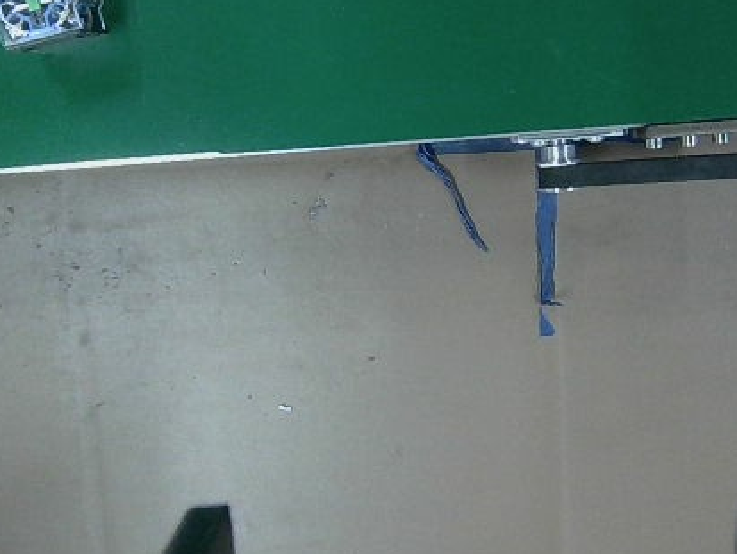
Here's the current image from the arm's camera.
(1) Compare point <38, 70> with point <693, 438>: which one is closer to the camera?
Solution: Point <38, 70> is nearer.
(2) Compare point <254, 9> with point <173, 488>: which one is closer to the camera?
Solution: Point <254, 9> is nearer.
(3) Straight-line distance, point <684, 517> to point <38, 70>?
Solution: The distance is about 384 mm.
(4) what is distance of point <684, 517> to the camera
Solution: Its depth is about 438 mm.
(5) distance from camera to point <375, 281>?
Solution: 434 mm, roughly.
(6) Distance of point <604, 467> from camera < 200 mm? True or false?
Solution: false
